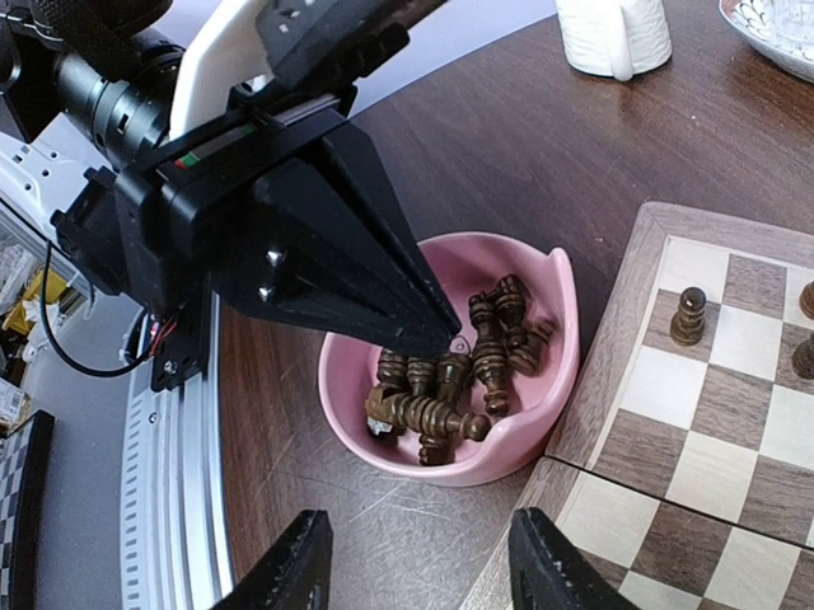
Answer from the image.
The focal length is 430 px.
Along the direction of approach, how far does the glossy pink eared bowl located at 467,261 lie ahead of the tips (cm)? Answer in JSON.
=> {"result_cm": 16.0}
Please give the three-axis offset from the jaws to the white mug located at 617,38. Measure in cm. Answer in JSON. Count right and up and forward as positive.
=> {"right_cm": 14.7, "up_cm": 16.3, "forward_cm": 24.3}
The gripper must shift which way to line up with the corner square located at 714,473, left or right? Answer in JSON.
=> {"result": "right"}
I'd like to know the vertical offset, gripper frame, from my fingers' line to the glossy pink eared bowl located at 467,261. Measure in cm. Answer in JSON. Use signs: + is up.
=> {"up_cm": 1.4}
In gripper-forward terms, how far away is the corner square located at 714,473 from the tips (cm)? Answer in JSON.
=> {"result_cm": 2.5}
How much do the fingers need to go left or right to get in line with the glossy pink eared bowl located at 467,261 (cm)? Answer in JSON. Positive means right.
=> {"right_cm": 2.7}
